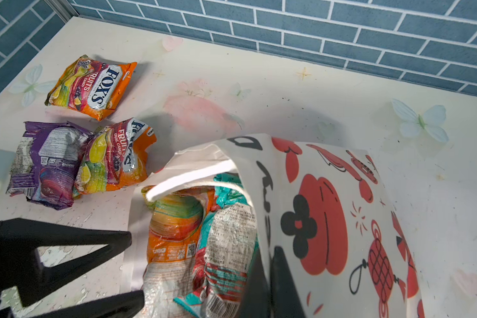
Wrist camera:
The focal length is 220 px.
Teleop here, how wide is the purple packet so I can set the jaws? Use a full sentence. A grasp on the purple packet requires a jaw opening of about 0.106 m.
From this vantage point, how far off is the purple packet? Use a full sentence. The purple packet has a depth from the camera of 0.363 m.
